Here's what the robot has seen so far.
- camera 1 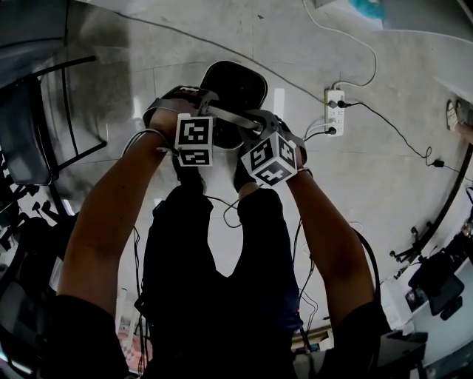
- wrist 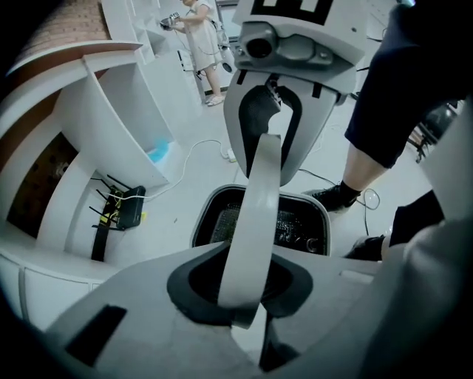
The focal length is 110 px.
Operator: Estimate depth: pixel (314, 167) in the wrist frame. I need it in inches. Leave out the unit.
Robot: 21.5
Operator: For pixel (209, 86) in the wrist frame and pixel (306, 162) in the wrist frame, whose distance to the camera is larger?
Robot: pixel (209, 86) in the wrist frame
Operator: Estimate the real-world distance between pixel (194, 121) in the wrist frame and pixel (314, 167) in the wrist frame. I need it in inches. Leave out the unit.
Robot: 47.0
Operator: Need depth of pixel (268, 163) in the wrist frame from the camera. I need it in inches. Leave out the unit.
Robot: 4.3
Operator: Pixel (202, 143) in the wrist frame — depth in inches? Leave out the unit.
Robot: 30.9
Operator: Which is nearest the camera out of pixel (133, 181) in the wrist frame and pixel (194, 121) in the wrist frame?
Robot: pixel (133, 181) in the wrist frame
